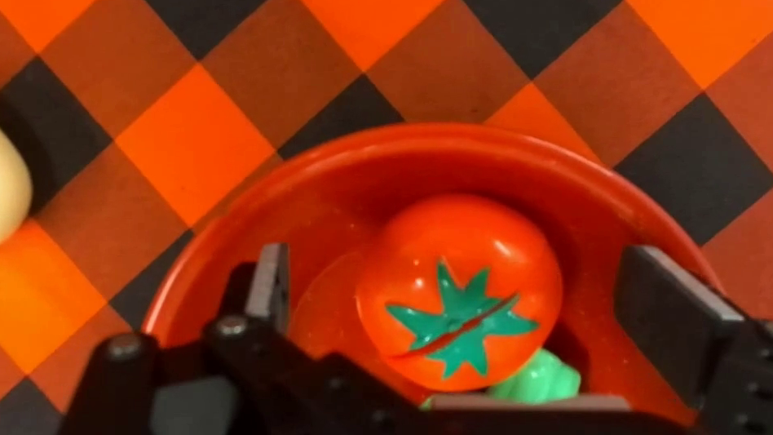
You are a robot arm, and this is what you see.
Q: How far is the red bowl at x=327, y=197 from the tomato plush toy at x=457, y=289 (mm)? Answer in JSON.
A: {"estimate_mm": 43}
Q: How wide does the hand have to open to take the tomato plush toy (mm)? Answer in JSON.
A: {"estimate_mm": 55}
